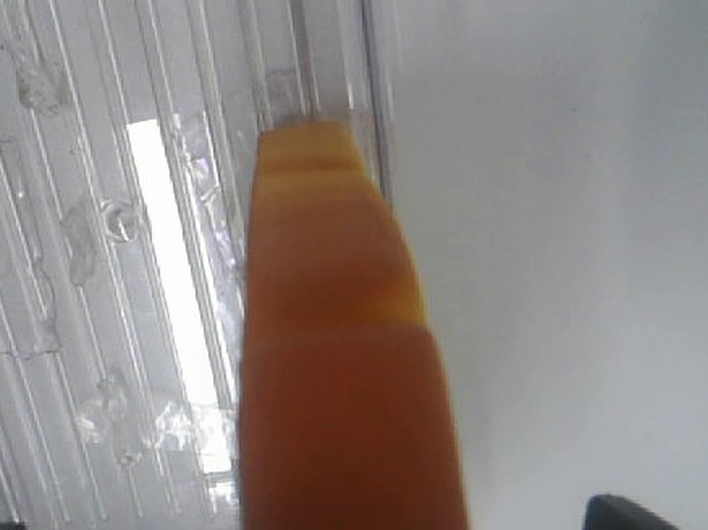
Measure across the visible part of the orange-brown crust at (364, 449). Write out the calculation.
Actual size ≈ 2.0 cm
Edge pixels: (239, 459), (456, 443)
Size in the image = √((456 - 239)² + (459 - 443)²) = 218 px
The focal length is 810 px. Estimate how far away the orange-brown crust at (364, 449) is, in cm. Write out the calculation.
Distance from the camera = focal length × actual size / size in the image = 810 × 2.0 / 218 = 7.4 cm
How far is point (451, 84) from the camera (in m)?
0.175
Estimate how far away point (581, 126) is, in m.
0.176
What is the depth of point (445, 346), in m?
0.198
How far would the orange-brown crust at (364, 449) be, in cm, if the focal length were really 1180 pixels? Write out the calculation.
Distance from the camera = focal length × actual size / size in the image = 1180 × 2.0 / 218 = 10.8 cm
